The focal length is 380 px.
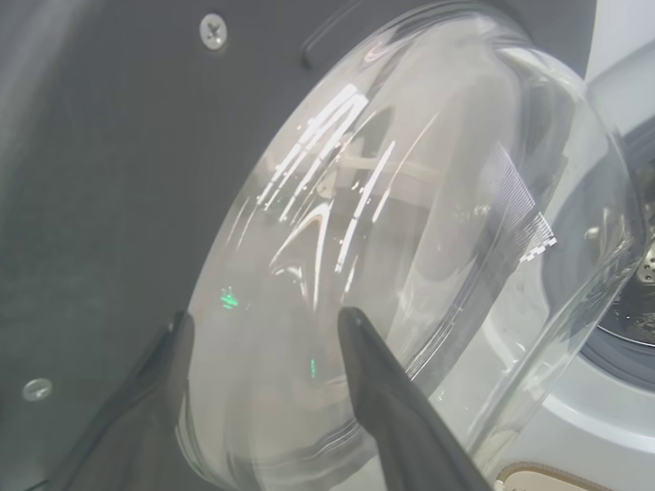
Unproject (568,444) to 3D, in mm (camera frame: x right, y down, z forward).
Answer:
(316, 262, 518)

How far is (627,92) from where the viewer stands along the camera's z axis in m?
0.380

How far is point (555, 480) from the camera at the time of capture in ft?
1.761

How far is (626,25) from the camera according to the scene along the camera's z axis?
347 mm

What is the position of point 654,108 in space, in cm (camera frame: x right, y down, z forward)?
(28.9, -12.1, 37.8)

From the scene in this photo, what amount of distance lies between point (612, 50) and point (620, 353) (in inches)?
12.87

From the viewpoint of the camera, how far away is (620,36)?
1.153ft

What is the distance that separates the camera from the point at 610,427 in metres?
0.503

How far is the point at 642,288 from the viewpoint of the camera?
0.736m

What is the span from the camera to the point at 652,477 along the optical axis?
0.500 m

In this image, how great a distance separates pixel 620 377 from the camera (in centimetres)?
48.2

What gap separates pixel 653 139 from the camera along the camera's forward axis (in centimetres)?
38.6

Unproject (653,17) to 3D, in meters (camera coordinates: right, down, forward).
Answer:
(0.258, -0.181, 0.341)
